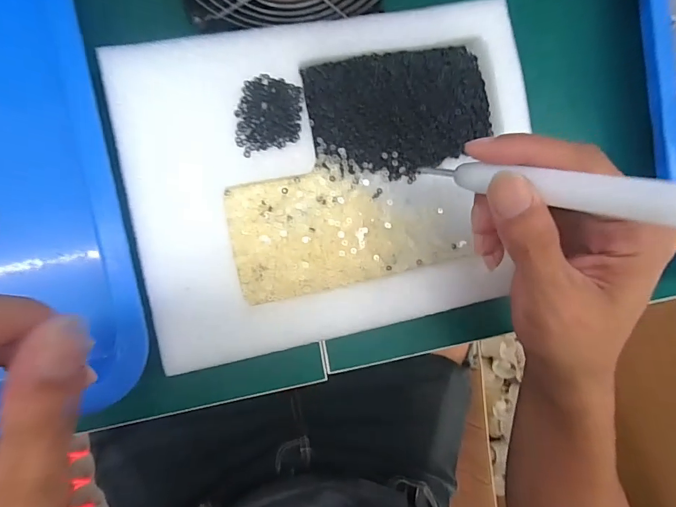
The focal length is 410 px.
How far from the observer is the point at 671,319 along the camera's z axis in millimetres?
701

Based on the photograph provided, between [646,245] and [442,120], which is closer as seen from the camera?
[646,245]

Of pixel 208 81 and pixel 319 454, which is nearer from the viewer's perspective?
pixel 208 81

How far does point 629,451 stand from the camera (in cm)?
79.2

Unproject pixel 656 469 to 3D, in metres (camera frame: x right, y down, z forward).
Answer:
(0.562, 0.382, 0.751)

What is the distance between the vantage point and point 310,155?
24.2cm

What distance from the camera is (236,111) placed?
9.04 inches

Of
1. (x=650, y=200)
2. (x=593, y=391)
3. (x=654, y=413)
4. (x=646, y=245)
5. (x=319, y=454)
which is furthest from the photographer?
(x=654, y=413)

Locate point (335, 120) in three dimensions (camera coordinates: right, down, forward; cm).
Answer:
(-0.2, -8.2, 25.0)

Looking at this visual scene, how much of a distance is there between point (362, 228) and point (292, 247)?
4.6cm

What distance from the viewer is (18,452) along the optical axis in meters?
0.118

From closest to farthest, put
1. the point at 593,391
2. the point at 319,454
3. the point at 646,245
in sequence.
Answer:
the point at 646,245
the point at 593,391
the point at 319,454

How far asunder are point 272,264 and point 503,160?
135mm

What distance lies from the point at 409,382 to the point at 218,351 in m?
0.299

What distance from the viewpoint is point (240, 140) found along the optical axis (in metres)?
0.230

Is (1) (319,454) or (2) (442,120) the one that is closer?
(2) (442,120)

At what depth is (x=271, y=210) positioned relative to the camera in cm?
24.7

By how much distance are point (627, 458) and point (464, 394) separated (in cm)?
51.6

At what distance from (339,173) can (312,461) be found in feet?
1.013

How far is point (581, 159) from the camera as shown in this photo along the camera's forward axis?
18.0 centimetres

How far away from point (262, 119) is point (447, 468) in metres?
0.452

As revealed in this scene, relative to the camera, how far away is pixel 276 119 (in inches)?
9.14

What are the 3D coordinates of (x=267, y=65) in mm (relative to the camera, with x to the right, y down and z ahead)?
(-41, -109, 234)
